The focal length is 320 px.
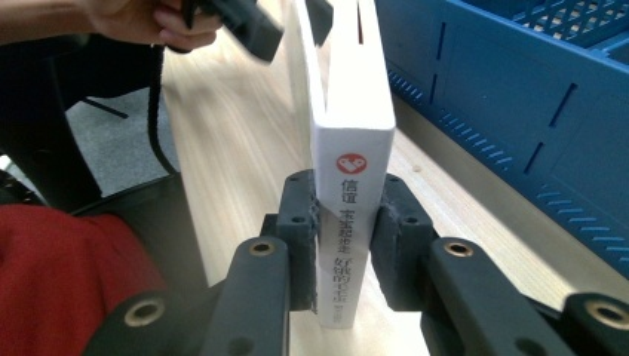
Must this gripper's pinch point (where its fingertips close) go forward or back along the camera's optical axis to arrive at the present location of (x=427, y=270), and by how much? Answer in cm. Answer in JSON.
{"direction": "back", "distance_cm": 4.0}

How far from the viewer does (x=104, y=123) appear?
156.5cm

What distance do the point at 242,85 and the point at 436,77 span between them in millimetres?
188

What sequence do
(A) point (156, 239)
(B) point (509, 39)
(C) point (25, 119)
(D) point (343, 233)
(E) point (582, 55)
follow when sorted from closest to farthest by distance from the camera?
(D) point (343, 233) → (E) point (582, 55) → (B) point (509, 39) → (A) point (156, 239) → (C) point (25, 119)

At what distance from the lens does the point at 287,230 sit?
75mm

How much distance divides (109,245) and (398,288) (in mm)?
271

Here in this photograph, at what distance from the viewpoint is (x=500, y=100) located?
181 millimetres

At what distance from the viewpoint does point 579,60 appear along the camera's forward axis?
13.6 centimetres

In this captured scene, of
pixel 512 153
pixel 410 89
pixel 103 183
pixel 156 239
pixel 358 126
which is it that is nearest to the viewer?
pixel 358 126

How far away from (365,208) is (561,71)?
0.128 meters

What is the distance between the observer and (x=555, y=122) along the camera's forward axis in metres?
0.159

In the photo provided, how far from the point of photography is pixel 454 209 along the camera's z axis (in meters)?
0.197

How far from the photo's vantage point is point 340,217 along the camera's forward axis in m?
0.086

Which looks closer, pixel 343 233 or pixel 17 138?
pixel 343 233

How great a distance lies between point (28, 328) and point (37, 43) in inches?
10.96

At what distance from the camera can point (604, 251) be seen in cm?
16.3

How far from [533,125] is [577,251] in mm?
72

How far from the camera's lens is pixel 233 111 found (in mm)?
297

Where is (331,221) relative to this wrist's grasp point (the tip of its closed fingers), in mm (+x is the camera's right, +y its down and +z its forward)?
(-4, 3, -25)

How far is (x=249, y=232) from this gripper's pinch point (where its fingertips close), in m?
0.111

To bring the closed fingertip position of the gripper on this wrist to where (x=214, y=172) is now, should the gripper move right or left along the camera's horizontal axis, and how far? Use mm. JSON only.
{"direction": "left", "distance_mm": 85}

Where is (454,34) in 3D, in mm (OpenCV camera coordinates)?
(84, -86, 190)

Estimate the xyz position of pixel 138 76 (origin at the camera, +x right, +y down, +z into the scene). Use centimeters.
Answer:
(-77.9, -45.7, 142.7)

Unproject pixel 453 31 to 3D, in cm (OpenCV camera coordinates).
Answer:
(8.3, -8.7, 19.0)

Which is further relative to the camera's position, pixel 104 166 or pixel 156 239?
pixel 104 166

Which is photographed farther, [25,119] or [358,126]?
[25,119]

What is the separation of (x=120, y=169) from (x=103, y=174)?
7.5 cm
